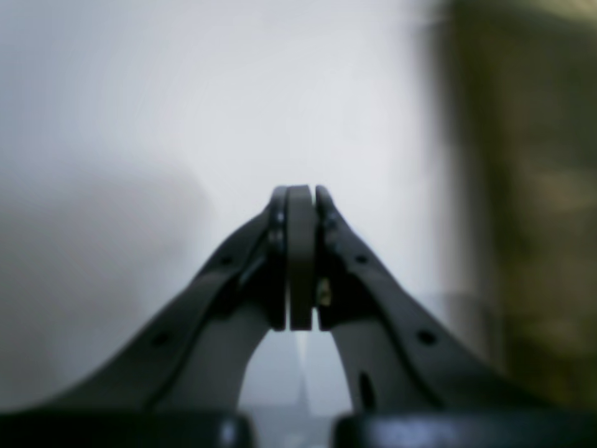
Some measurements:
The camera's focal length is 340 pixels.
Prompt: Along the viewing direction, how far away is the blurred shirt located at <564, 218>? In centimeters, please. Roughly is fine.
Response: 15

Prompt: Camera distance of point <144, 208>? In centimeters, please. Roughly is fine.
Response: 15

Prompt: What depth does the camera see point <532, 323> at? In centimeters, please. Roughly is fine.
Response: 15

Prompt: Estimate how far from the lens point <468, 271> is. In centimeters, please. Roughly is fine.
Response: 15

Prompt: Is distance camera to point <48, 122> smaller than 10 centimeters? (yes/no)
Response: no

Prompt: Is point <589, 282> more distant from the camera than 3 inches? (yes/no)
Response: yes

